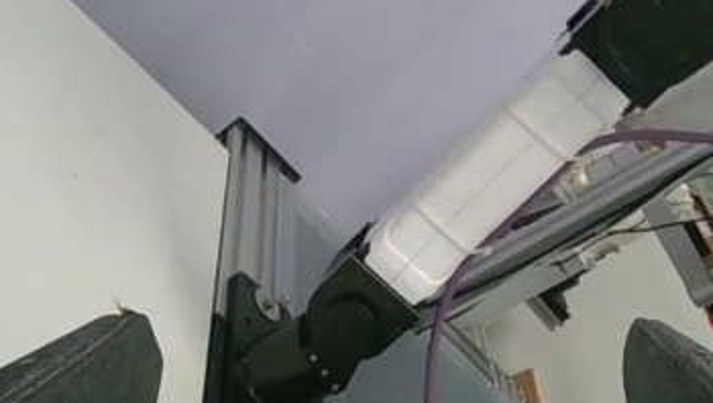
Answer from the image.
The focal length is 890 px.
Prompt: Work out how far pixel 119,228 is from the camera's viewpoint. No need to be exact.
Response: About 25 in.

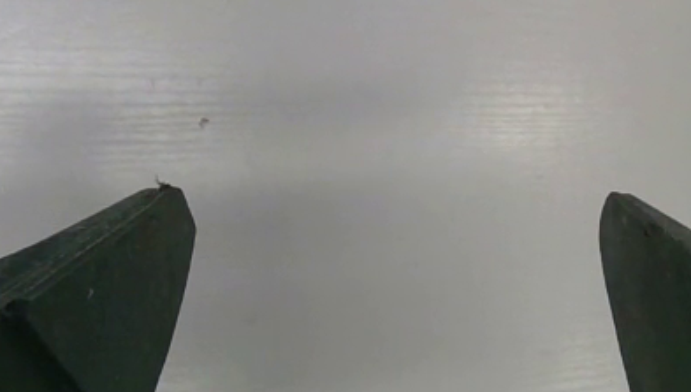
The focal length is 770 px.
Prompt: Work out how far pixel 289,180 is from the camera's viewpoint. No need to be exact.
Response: About 12 in.

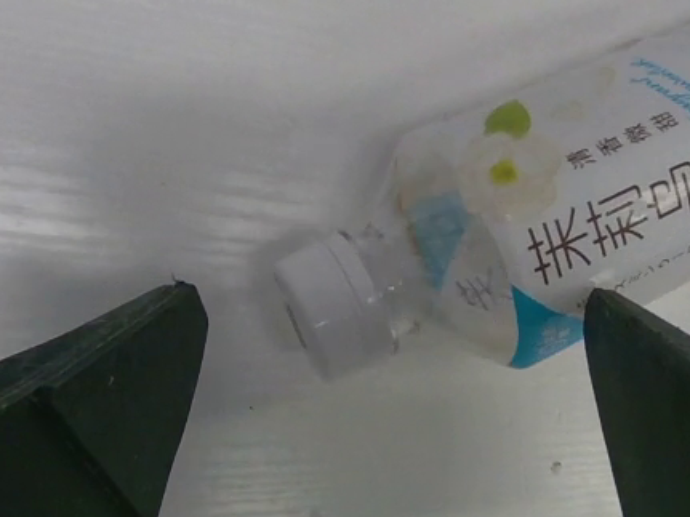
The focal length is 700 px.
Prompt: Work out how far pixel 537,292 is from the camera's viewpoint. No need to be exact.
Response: About 6 in.

